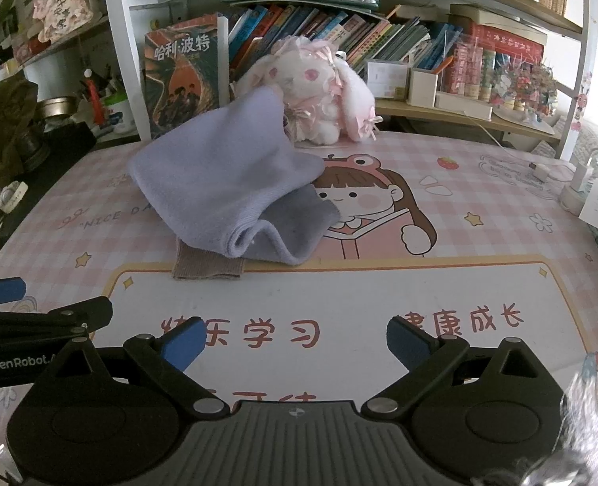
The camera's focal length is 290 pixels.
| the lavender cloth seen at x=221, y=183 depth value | 27.0 centimetres |
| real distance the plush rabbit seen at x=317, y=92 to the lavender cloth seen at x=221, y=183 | 22.9 centimetres |
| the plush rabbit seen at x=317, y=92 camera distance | 39.4 centimetres |
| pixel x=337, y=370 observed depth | 20.2 centimetres |
